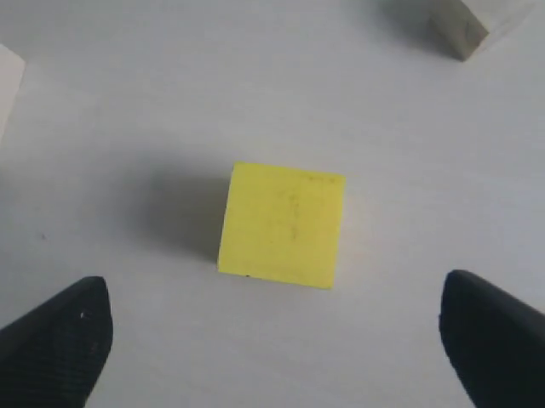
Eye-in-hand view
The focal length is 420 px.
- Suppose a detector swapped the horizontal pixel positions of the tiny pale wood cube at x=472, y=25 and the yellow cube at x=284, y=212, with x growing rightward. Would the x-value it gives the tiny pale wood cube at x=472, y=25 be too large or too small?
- Too small.
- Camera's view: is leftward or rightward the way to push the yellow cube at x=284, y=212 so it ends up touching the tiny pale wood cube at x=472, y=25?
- Rightward.
